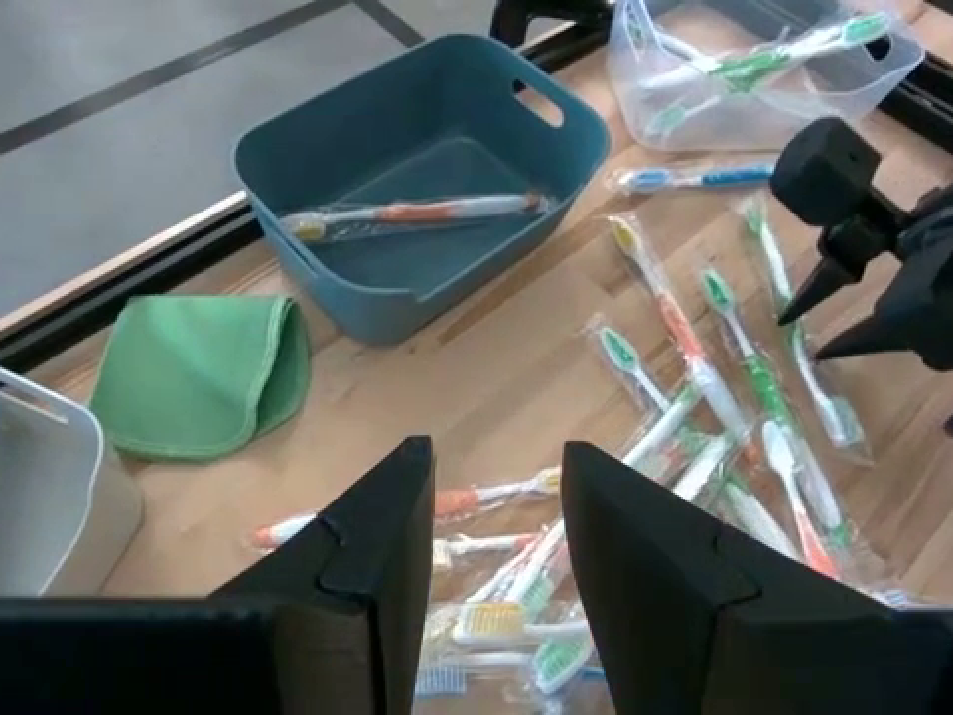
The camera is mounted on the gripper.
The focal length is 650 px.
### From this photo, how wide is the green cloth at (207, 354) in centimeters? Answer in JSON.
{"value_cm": 11.3}

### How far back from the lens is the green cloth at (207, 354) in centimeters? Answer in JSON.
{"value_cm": 36.2}

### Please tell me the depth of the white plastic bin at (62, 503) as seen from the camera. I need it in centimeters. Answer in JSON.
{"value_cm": 32.5}

